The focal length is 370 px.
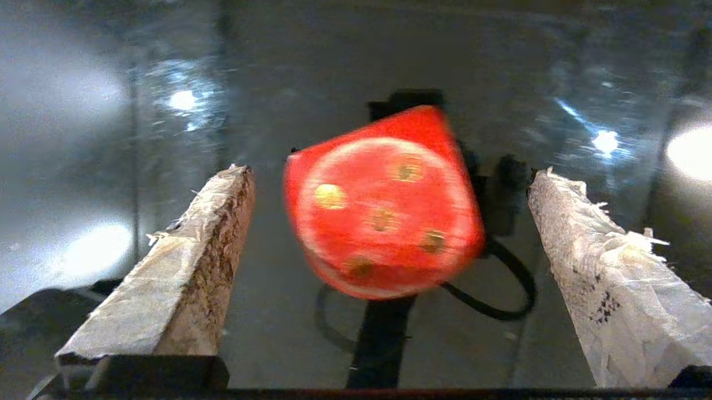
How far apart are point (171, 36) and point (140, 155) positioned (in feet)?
0.177

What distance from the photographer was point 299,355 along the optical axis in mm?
174

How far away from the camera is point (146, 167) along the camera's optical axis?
168mm

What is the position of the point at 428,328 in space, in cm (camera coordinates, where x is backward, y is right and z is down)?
(-16.4, 3.2, 5.7)

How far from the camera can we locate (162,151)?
16.6 centimetres

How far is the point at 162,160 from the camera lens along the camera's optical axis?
167 millimetres

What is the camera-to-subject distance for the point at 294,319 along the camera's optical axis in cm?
17.2

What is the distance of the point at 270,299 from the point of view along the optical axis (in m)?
0.173

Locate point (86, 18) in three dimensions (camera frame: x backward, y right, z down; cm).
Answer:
(-15.9, -11.5, -7.7)

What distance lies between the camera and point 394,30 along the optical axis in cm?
15.1

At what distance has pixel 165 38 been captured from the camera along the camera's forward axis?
0.525 ft

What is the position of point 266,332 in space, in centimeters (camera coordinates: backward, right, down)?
(-17.5, -4.2, 6.3)

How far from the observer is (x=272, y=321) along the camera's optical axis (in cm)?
17.4
